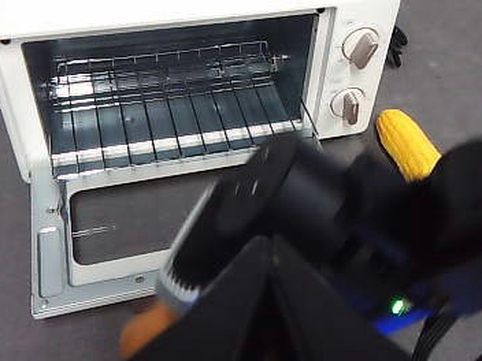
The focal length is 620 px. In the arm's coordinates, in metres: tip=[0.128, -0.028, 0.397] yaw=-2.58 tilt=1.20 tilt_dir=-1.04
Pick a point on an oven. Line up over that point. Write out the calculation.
Oven: at (267, 7)
Where the gripper would land: below the image
Offset right in the image ~ 0.012 m
Offset up in the image ~ 0.394 m
Image right, in the arm's axes = (cos(yaw), sin(yaw)) = (cos(-2.58), sin(-2.58)) = (-0.846, -0.533)
Image up, in the arm's axes = (-sin(yaw), cos(yaw)) = (0.533, -0.846)
Move = offset right * image right + offset up * image up = 0.012 * (-0.846, -0.533) + 0.394 * (0.533, -0.846) = (0.200, -0.340) m
New position = tip + move = (0.128, -0.028) + (0.200, -0.340) = (0.328, -0.368) m
Length of the move = sqrt(0.200**2 + (-0.340)**2) = 0.394 m
Lined up already (within 0.02 m)? 0.394 >= 0.02, so no
